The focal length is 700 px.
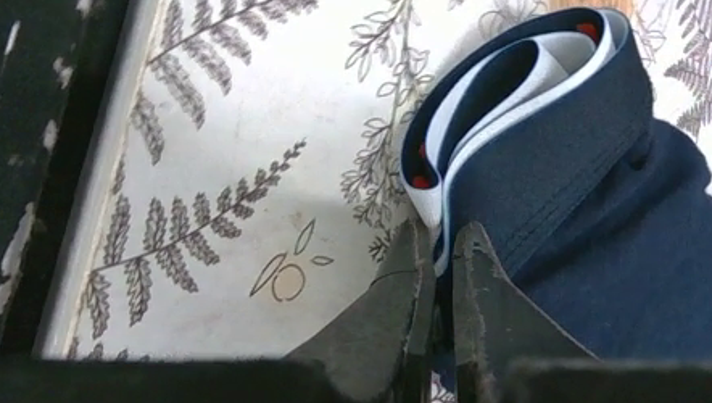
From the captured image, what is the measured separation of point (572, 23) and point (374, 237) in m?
0.069

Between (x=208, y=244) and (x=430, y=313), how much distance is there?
5.0 centimetres

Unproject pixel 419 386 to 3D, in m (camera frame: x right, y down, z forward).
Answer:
(0.007, 0.019, 0.075)

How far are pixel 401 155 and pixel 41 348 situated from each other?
7.3cm

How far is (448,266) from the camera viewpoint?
121 mm

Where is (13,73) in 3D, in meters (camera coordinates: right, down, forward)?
(-0.051, -0.019, 0.110)

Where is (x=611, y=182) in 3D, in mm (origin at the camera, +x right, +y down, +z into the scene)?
(64, -5, 169)

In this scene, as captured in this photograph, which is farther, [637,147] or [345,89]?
[637,147]

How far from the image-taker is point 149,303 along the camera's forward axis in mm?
128

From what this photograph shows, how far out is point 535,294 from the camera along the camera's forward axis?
6.23 inches

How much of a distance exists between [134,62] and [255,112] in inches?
0.92

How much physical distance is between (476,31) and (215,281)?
8.3 centimetres

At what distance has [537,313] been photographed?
93mm

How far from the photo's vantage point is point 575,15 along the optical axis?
0.519 feet

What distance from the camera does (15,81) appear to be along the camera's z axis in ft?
0.362

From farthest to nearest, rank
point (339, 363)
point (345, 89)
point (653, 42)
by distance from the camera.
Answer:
point (653, 42), point (345, 89), point (339, 363)

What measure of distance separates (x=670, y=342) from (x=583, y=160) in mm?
68

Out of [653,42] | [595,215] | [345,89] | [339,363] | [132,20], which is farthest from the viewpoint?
[653,42]

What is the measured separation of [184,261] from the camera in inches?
5.14

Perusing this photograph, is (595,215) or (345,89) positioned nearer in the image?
(345,89)

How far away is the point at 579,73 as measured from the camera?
0.152 metres

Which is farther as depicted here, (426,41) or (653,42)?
(653,42)

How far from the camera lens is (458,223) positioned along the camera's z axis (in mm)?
139
